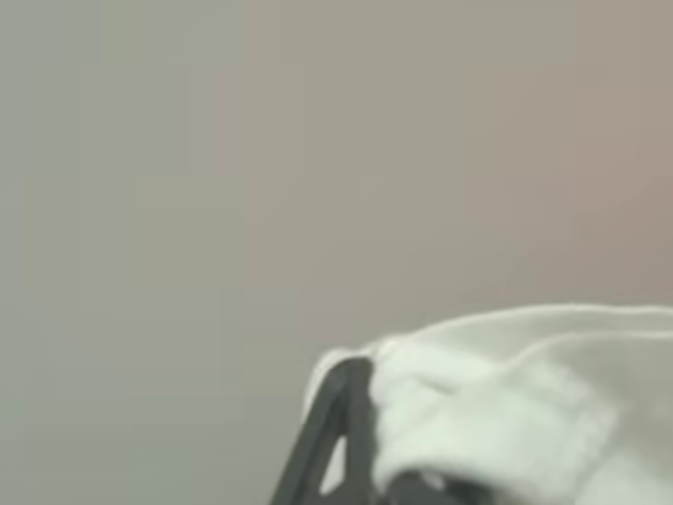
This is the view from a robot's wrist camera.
Operator: From the camera, how far is the spot at pixel 351,331?
Robot: 38.1 centimeters.
Operator: please estimate depth for the spot at pixel 45,478
Robot: 39.1 centimeters.
Operator: Tell me how far into the scene the spot at pixel 536,66 sits, measured from the camera.
Robot: 34.1 centimeters.
Operator: What is the direct line distance between the spot at pixel 142,274 and the spot at pixel 505,200?
Robot: 15.8 centimeters.
Operator: how far is the spot at pixel 536,66 from the spot at pixel 45,478 in real life
Robot: 28.6 centimeters.
